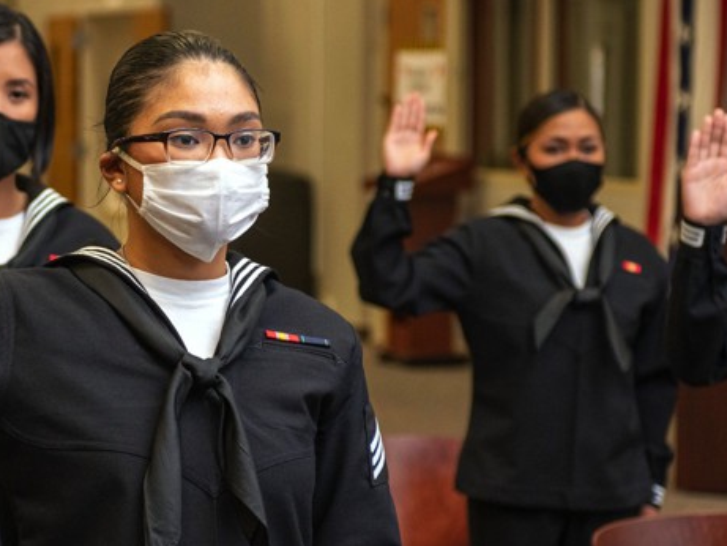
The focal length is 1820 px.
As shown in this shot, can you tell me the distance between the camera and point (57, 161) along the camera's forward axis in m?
13.2

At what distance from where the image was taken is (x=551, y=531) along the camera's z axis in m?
4.04

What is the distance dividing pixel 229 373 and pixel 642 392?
2.16m

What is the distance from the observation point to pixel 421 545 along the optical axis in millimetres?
4018

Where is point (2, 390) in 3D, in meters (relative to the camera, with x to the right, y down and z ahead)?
(-0.42, 0.14, 2.10)

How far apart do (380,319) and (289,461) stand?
9894mm

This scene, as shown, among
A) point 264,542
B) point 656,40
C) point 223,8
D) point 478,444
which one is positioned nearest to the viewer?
point 264,542

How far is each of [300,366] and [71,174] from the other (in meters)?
11.2

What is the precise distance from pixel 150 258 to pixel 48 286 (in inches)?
5.1

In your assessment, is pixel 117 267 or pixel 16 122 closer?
pixel 117 267

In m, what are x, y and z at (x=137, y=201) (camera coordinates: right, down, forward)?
(-0.27, -0.09, 2.21)

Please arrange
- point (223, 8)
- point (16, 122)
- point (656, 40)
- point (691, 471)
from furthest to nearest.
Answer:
point (223, 8), point (656, 40), point (691, 471), point (16, 122)

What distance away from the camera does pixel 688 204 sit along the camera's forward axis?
126 inches

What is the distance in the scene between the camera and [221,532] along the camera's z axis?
2108 millimetres

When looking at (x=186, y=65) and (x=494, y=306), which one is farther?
(x=494, y=306)

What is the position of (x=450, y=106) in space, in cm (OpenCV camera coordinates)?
(55, -106, 1164)

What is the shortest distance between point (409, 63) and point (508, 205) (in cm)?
751

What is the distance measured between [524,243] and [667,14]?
5188 millimetres

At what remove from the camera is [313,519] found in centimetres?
227

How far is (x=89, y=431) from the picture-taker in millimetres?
2081

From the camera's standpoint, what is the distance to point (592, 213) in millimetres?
4361

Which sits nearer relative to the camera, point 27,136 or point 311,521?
point 311,521

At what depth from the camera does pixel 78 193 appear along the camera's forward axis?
13.2 meters
